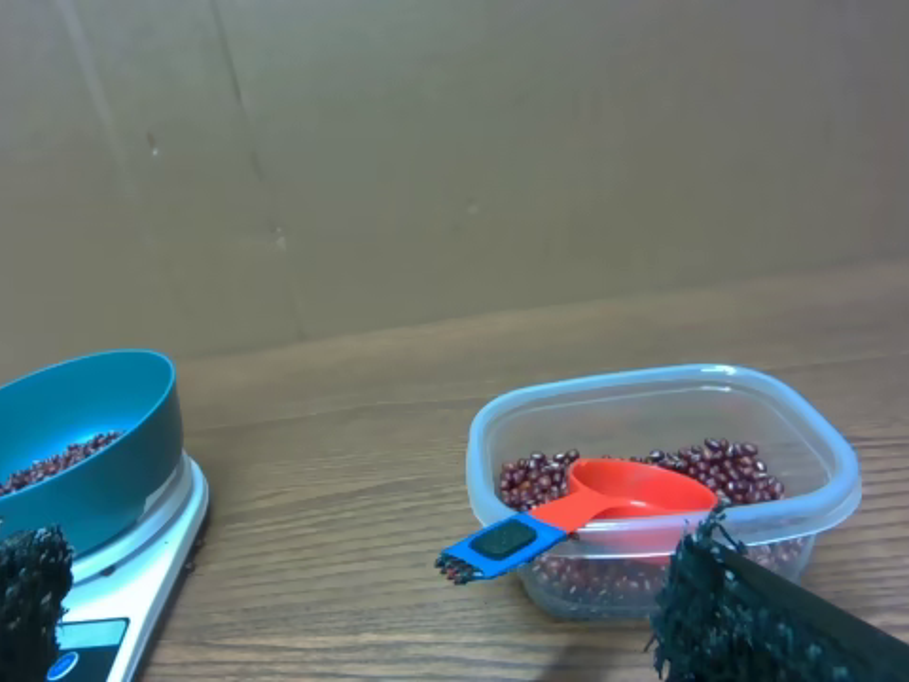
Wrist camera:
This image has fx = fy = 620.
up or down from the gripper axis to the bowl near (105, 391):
down
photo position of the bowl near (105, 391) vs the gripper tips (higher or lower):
higher
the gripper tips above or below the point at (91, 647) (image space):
above
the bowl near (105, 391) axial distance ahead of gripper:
31.6 cm
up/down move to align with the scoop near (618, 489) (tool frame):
10.9 cm down
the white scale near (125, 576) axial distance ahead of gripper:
18.7 cm
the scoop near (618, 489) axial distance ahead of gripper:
15.6 cm
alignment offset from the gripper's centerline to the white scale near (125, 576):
14.1 cm to the left, 19.6 cm down
